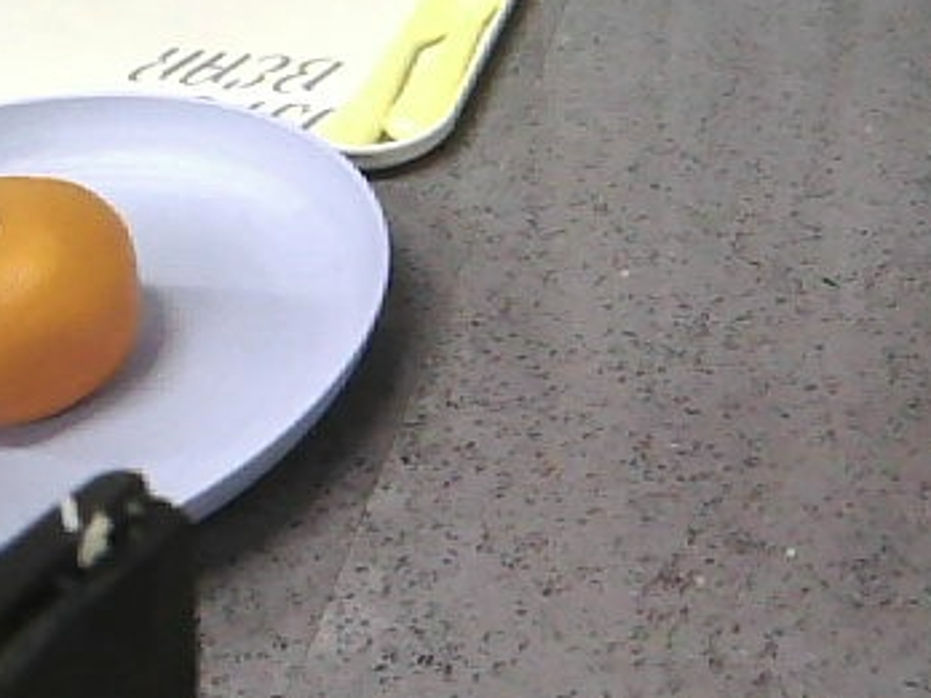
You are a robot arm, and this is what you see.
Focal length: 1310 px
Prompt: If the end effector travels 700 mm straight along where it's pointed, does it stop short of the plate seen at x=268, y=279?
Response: No

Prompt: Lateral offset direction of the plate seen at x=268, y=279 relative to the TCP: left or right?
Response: Left

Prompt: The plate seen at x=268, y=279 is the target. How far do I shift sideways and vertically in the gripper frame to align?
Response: Left by 106 mm, down by 106 mm

